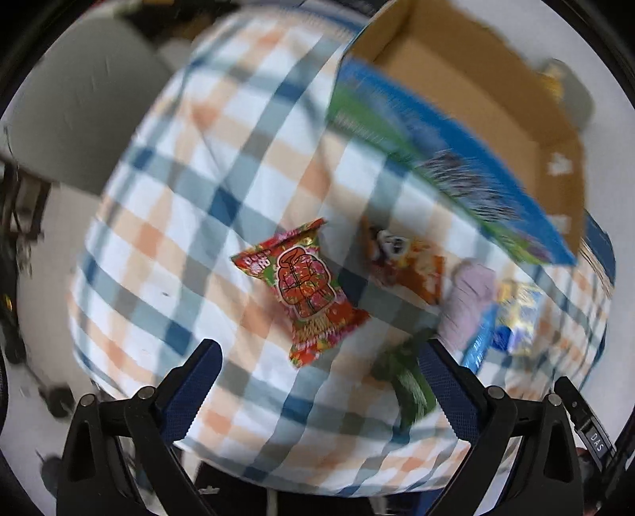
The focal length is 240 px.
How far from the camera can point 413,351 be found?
0.24m

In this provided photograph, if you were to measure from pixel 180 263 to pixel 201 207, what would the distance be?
55mm

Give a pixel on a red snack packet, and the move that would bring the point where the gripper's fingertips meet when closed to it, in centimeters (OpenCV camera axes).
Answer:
(304, 288), offset (-1.2, -1.6, 8.7)

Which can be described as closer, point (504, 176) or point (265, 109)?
point (504, 176)

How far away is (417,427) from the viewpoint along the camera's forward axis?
24.6 centimetres

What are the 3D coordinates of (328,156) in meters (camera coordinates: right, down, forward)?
(0.009, -0.107, 0.219)

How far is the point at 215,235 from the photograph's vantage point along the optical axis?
205 mm

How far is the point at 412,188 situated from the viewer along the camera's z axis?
0.23m

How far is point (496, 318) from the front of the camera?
255 millimetres

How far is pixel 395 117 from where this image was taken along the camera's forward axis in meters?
0.15

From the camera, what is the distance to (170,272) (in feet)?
0.66

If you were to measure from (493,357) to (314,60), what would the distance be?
17.62 inches

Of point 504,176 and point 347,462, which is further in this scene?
point 347,462

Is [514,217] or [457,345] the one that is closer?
[514,217]

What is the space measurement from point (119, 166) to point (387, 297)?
12.87 inches

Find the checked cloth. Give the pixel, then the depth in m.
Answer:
(222, 167), 0.206 m

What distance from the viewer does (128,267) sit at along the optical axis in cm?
19.5

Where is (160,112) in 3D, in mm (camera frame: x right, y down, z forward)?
(-179, -177, 192)

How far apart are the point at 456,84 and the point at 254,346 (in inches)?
16.76
